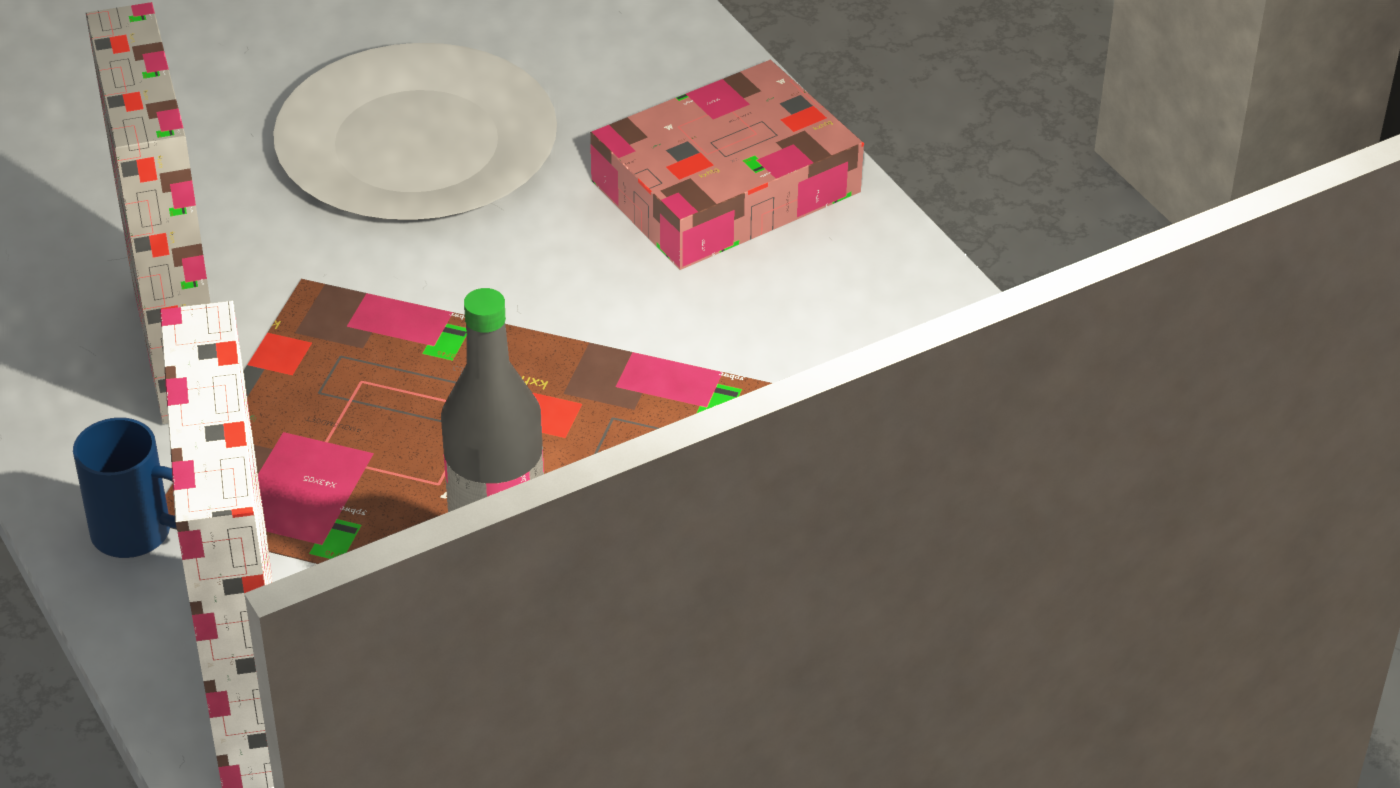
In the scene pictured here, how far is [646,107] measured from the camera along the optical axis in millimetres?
2727

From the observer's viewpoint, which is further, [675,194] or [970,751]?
[675,194]

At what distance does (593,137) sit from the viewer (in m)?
2.603

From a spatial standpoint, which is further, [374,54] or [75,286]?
[374,54]

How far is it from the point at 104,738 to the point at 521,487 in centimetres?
173.3

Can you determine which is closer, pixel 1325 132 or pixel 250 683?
pixel 250 683

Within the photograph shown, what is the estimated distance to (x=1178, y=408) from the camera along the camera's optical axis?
1838 mm

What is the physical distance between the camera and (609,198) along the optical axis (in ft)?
8.614

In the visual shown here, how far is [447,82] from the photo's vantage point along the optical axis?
274.0 cm

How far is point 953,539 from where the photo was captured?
179.8 cm

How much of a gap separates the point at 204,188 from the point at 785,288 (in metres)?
0.552

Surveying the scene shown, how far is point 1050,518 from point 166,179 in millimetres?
796

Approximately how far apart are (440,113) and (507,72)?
0.080m

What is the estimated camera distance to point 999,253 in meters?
3.789

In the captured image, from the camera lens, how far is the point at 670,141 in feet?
8.512

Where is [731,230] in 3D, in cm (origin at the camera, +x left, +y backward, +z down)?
(-2.8, -256.3, -14.7)

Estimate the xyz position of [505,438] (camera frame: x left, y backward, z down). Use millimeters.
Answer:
(145, -2124, 33)
